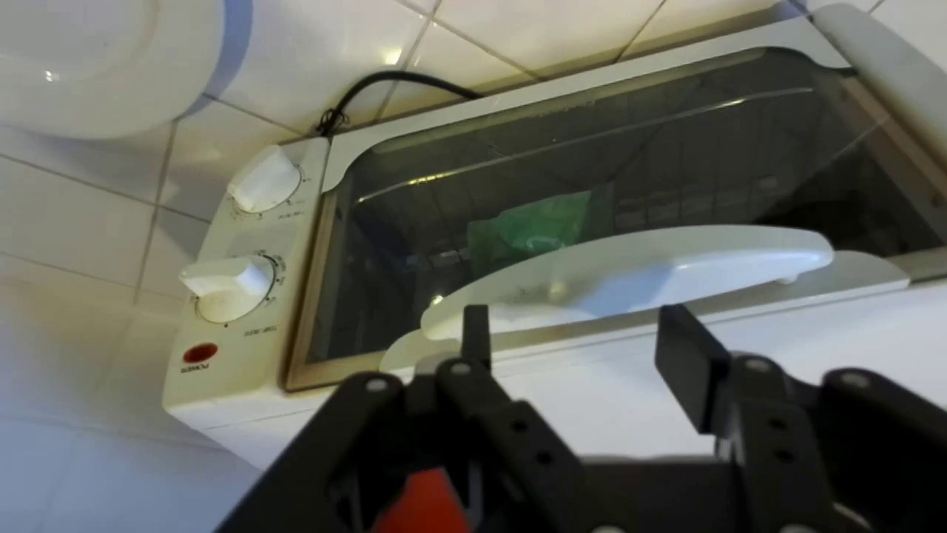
<question>how long the white handle located at (629, 269) is, in cm? Format: JSON</question>
<answer>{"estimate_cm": 14.3}</answer>
<question>From where this photo was taken, how far away is the red indicator located at (199, 352), in cm? Format: JSON</question>
<answer>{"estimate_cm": 24.4}</answer>
<question>Would a 5 centimetres slot accommodate the white handle located at (629, 269) widthwise? Format: JSON</question>
<answer>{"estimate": true}</answer>
<question>When you look at this photo, can you tell me which of the two, the knobs located at (228, 286) or the white handle located at (629, 269), is positioned farther away from the camera that took it? Format: JSON</question>
<answer>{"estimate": "knobs"}</answer>
<question>I'd like to know the distance between the knobs located at (228, 286) and the red indicator located at (199, 352). I need it in cm. Format: JSON</question>
<answer>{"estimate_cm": 3.2}</answer>
